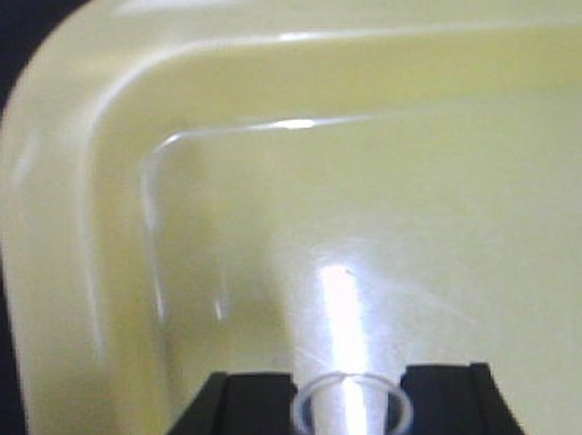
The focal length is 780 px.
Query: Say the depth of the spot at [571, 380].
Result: about 0.198m
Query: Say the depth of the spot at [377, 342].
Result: about 0.183m
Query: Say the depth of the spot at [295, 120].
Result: about 0.176m
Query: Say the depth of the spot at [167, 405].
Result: about 0.165m
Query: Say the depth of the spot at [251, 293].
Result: about 0.175m
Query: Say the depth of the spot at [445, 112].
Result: about 0.186m
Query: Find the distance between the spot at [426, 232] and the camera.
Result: about 0.187m
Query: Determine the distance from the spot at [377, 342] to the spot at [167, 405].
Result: about 0.050m
